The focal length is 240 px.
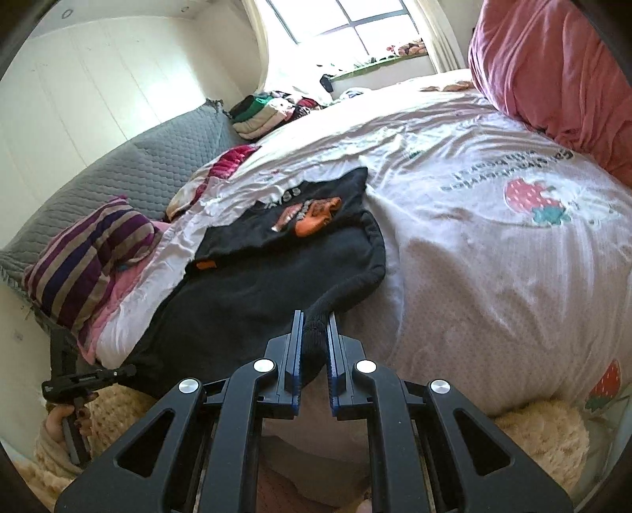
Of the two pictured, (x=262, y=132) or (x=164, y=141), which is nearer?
(x=164, y=141)

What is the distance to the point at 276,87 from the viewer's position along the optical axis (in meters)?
2.013

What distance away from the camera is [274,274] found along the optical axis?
0.316 metres

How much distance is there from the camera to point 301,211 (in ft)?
1.330

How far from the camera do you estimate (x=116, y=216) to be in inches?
27.84

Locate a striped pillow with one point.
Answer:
(91, 249)

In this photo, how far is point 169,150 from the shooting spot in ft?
4.139

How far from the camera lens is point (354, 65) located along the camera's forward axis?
2215 millimetres

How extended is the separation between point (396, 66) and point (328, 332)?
122.39 inches

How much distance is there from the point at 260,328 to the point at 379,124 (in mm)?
677

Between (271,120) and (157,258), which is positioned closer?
(157,258)

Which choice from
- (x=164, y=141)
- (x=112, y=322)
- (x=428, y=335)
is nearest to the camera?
(x=428, y=335)

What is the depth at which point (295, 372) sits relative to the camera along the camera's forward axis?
7.6cm

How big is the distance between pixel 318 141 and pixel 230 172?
0.593 meters

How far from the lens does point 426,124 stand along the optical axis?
50.2 cm

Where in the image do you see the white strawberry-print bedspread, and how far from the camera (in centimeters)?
(494, 253), 17.4 centimeters

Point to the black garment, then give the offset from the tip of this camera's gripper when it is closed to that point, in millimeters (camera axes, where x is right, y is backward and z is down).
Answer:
(257, 292), offset (-73, -173, 6)

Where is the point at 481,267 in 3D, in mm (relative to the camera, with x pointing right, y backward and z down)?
(144, -172, 8)

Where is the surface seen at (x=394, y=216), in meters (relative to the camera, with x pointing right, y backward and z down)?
(0.090, -0.257, -0.048)

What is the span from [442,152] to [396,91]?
3.566 ft
